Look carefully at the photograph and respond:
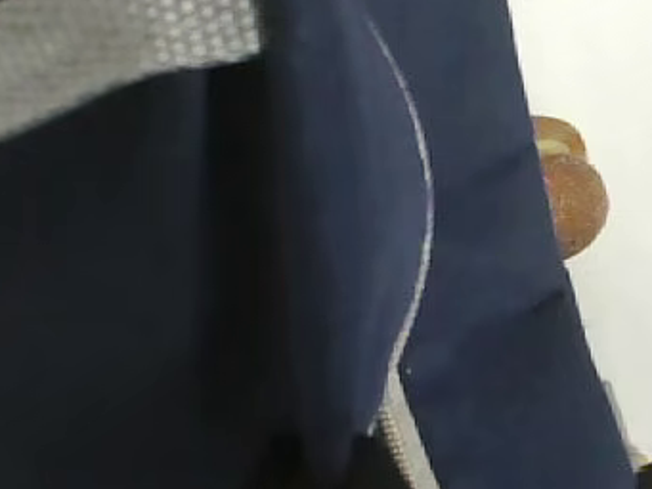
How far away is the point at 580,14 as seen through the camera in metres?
0.448

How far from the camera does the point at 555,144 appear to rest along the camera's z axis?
0.377 m

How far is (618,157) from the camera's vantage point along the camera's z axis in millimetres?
453

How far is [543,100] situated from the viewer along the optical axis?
42.9cm

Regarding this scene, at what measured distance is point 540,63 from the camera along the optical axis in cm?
43.0

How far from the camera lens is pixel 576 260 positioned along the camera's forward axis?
1.416ft

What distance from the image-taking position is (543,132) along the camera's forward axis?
37.7cm

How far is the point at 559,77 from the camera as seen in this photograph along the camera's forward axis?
0.436m

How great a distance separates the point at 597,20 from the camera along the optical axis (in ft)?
1.489
